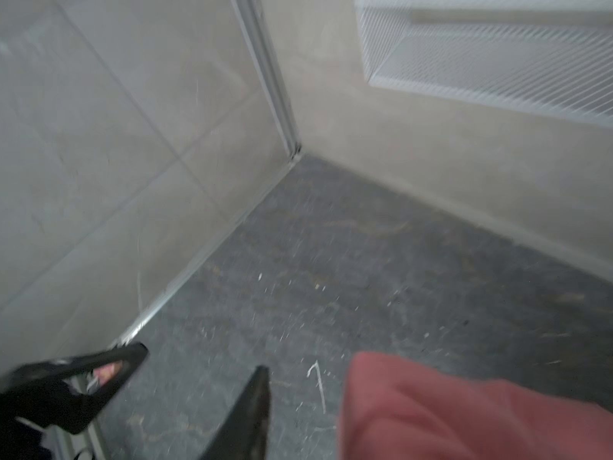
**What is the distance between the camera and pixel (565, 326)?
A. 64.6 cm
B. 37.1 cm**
B

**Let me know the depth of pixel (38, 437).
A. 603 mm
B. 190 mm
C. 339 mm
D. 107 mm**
B

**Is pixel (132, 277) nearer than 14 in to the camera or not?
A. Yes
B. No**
B

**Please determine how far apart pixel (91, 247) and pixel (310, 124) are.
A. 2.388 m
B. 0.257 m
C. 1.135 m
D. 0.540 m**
D

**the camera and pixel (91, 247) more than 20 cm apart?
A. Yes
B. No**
A

